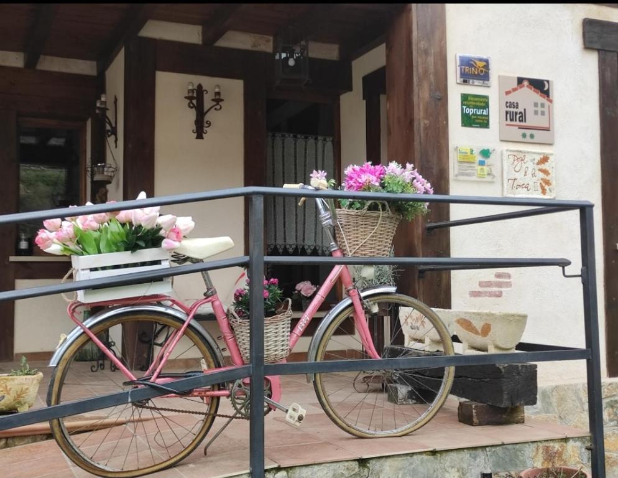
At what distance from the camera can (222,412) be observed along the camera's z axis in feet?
11.6

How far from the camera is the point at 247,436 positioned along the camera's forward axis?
3082mm

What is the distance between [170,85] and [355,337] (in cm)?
308

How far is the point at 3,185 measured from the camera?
603 cm

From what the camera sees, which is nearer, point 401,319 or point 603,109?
point 401,319

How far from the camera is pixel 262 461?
242 cm

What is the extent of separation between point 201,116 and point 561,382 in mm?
3351

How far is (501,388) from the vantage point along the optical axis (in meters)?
3.22

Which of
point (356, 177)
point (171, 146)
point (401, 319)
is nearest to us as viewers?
point (356, 177)

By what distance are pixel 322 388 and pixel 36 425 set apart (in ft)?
4.61

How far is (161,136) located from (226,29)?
38.8 inches

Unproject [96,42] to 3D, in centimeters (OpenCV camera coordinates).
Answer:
(-177, -164, 566)

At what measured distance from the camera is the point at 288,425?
3301mm

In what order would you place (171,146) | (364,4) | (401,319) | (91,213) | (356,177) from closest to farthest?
(91,213) → (356,177) → (401,319) → (364,4) → (171,146)

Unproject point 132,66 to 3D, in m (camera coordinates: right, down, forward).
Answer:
(-1.38, -1.35, 5.30)

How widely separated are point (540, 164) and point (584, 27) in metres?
1.08

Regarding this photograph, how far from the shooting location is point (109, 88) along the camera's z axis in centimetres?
596

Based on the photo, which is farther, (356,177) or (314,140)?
(314,140)

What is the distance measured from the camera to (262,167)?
574 centimetres

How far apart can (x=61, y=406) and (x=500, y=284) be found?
118 inches

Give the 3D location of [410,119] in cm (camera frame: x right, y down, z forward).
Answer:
(62, -73, 414)

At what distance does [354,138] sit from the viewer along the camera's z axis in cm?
600

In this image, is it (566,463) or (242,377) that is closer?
(242,377)
